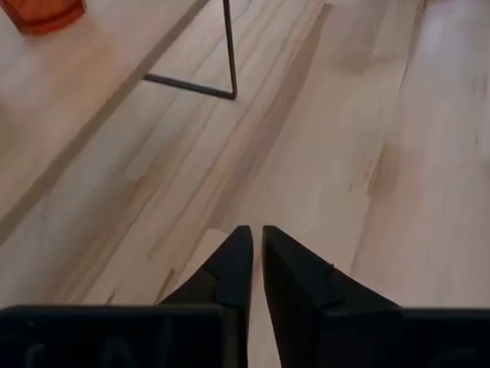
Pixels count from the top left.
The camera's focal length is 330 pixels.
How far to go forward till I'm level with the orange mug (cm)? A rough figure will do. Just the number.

19

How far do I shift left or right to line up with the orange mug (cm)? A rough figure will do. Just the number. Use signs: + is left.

16

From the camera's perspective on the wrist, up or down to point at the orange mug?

up

